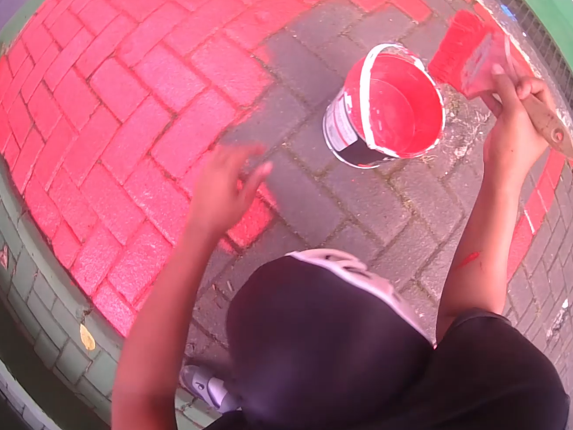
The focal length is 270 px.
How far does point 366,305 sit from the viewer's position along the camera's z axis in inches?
6.72

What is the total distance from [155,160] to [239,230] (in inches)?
9.84

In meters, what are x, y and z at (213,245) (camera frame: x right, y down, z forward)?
(-0.092, 0.038, 0.328)

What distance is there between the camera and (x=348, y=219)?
55.9 cm

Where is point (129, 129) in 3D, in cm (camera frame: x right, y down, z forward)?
(-36.7, -20.1, 53.1)

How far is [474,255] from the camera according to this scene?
263 mm

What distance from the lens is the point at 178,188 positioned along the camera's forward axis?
54.8cm

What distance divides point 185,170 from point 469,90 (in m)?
0.529

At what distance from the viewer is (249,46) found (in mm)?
530

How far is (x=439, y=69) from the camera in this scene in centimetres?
26.2

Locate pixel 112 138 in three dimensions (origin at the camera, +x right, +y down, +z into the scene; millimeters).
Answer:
(-416, -185, 530)

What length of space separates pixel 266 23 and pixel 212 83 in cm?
20.3

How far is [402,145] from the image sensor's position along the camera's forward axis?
484 millimetres

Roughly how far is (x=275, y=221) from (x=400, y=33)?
591 mm

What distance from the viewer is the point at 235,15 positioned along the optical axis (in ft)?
1.696

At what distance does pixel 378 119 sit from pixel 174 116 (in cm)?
42.9

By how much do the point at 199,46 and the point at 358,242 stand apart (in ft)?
1.906

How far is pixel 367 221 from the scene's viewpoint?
1.836 ft
